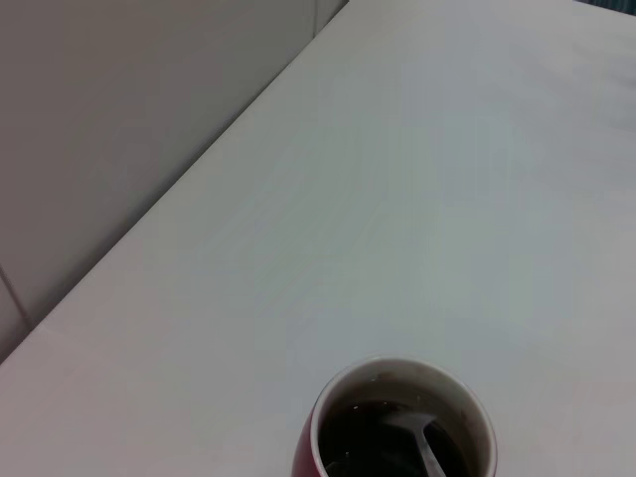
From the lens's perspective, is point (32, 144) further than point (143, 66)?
No

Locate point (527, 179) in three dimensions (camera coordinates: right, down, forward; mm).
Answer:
(176, -50, 496)

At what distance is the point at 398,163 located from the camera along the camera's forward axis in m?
0.502

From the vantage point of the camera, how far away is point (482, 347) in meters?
0.391

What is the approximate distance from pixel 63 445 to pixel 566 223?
378 mm

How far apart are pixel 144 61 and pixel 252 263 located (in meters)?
0.151

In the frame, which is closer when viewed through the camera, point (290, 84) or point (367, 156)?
point (367, 156)

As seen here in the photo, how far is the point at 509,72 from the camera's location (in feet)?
1.955

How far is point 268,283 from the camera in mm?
415

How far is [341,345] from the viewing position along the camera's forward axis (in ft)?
1.268

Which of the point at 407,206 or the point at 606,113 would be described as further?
the point at 606,113

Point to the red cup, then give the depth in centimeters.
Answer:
(402, 422), 31.4 centimeters

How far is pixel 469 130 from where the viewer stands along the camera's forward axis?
534mm

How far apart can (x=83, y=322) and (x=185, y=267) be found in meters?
0.074

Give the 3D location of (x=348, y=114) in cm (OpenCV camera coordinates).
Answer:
(3.3, -11.3, 54.1)

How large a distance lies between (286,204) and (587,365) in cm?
23.5

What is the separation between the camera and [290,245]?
1.438 feet

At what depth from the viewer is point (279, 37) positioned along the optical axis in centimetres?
55.1
